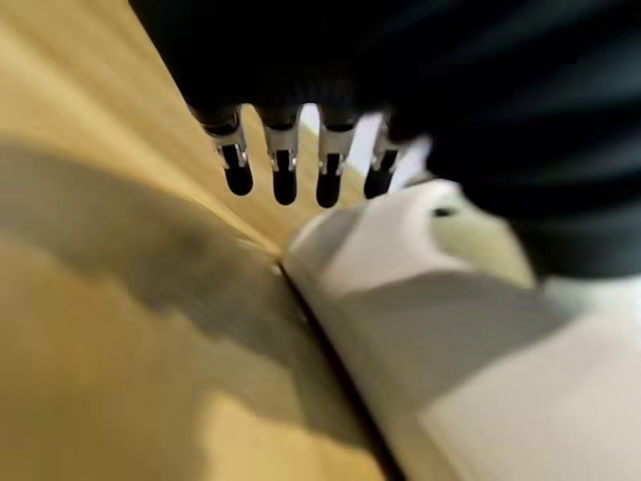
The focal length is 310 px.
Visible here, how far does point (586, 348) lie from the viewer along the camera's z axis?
2.88 inches

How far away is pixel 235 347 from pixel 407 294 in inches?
2.26

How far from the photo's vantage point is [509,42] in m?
0.041

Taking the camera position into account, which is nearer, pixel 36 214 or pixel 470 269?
pixel 36 214

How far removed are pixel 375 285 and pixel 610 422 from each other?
70mm

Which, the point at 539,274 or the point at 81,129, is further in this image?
the point at 81,129

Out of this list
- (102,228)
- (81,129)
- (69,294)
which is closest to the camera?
(69,294)

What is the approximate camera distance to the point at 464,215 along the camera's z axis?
0.138 meters

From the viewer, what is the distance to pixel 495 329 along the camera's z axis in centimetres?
8.5

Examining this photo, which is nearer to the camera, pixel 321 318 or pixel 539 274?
pixel 539 274

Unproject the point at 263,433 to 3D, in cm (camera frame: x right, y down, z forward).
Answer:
(-1.4, 4.0, 7.2)

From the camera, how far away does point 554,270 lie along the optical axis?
0.239 ft

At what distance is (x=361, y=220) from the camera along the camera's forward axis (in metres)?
0.140

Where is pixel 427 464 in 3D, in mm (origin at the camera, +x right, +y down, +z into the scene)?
(28, 57, 87)

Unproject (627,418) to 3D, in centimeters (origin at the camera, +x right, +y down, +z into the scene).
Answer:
(6.5, 3.4, 6.6)

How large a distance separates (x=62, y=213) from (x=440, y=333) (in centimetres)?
10.6

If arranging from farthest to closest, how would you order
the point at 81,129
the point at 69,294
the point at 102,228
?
the point at 81,129 → the point at 102,228 → the point at 69,294

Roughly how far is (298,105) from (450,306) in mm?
71

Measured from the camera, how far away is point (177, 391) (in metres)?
0.063

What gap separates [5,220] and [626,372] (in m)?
0.138

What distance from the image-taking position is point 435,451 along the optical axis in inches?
3.29

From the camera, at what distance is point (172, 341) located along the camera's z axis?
0.072 m

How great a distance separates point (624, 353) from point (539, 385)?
0.064ft
